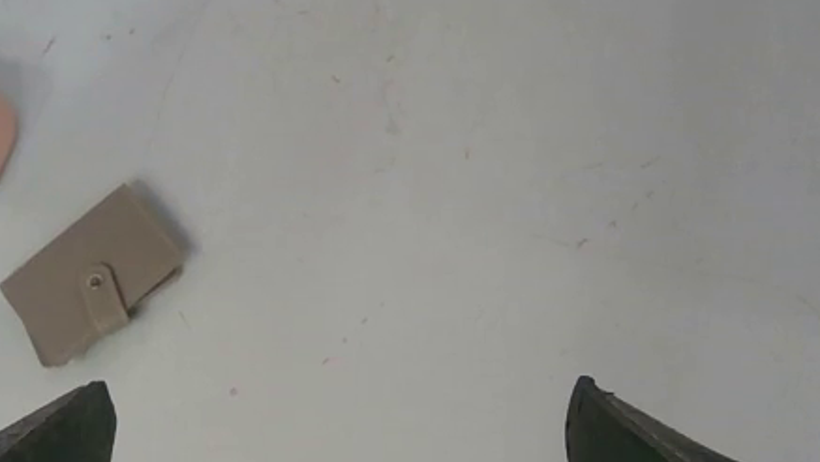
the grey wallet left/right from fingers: Left: 15.0 cm.
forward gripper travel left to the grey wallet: 24.9 cm.
